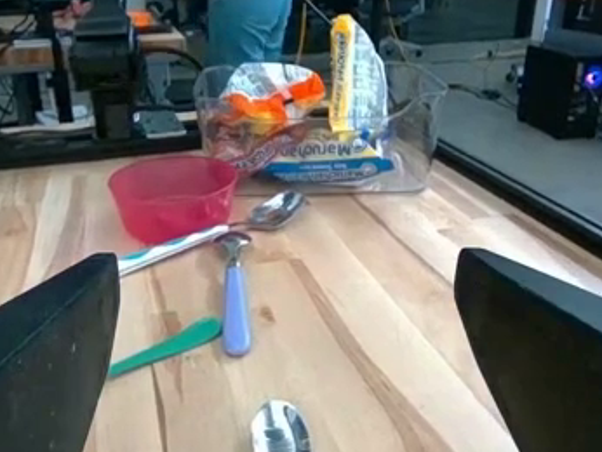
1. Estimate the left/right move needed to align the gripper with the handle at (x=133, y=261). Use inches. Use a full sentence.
Measured sideways from the fingers, the position of the handle at (x=133, y=261) is 4 inches to the left.
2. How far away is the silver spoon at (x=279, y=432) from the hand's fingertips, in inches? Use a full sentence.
The distance separating the silver spoon at (x=279, y=432) from the fingertips is 8 inches.
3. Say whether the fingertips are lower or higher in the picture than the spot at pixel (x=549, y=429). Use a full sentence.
The fingertips are higher in the picture.
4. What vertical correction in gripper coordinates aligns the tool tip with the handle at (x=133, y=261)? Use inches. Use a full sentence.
The up/down move of the end effector in its own frame that lines it up with the handle at (x=133, y=261) is 6 inches down.
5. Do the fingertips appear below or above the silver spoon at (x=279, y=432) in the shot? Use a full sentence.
The fingertips appear above the silver spoon at (x=279, y=432) in the shot.
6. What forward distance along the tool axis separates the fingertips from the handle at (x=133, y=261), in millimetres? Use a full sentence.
The forward offset of the handle at (x=133, y=261) from the gripper's fingertips along the tool axis is 308 millimetres.
